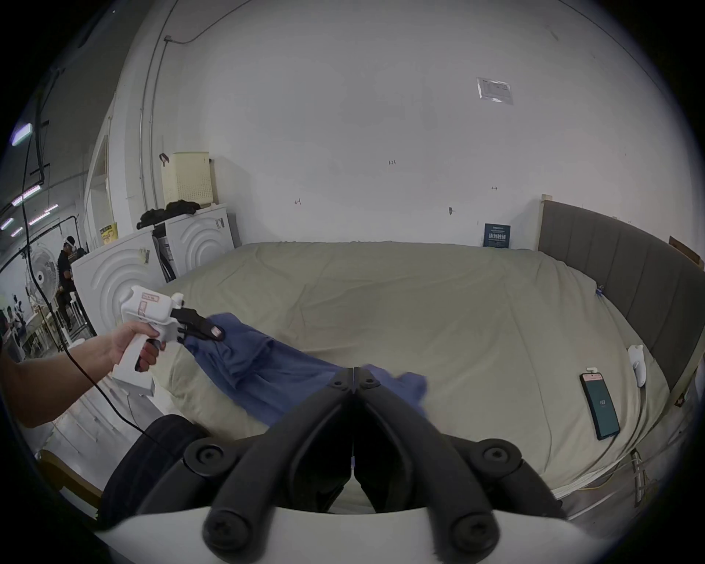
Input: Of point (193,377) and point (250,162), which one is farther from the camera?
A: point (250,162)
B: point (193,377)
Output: A
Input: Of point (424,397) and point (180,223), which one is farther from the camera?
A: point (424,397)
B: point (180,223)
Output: B
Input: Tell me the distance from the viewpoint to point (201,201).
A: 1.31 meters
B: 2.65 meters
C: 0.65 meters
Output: A
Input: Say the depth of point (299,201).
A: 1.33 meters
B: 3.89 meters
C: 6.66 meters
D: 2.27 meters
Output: A
